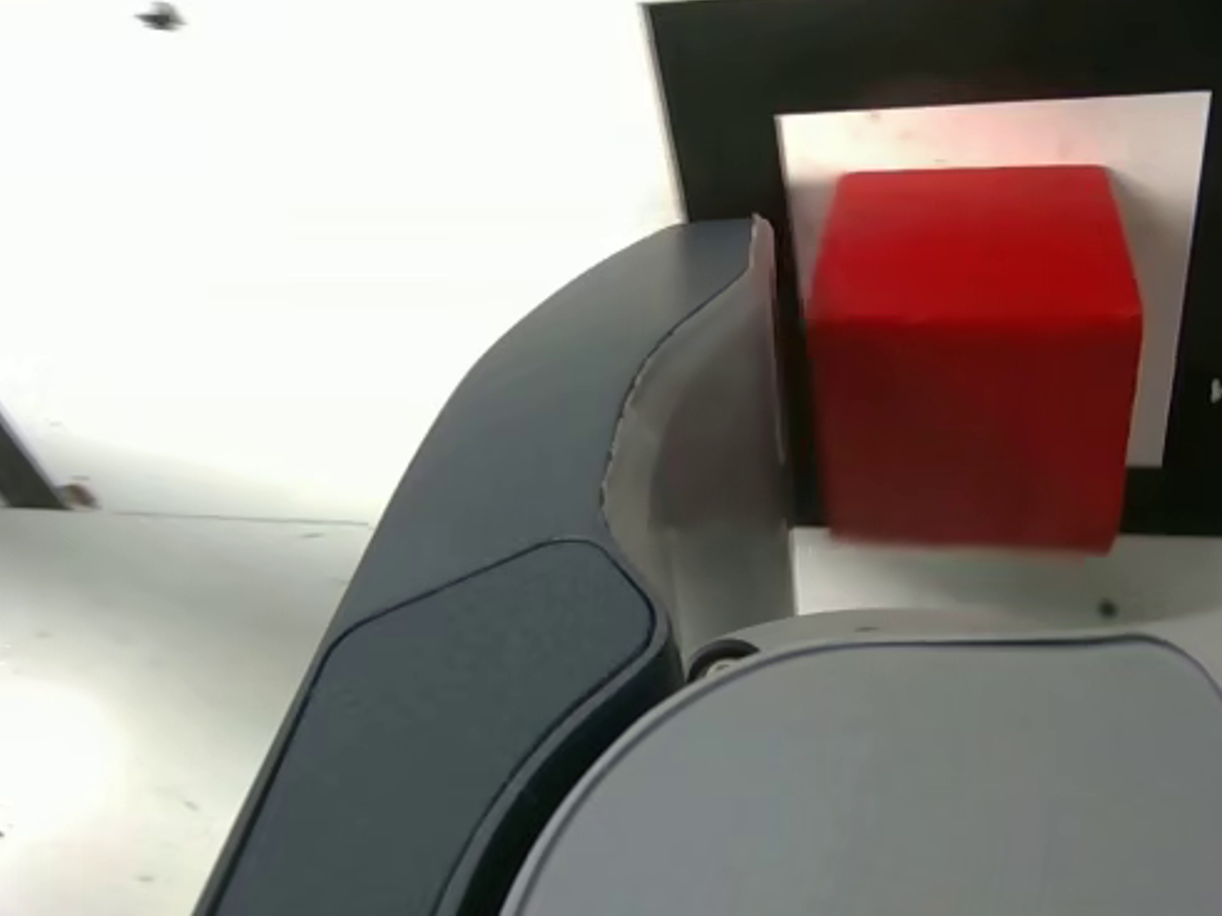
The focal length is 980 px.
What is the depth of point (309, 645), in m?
0.253
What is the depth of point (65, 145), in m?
0.173
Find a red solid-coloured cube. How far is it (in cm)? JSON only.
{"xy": [974, 312], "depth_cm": 11.5}
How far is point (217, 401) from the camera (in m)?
0.205
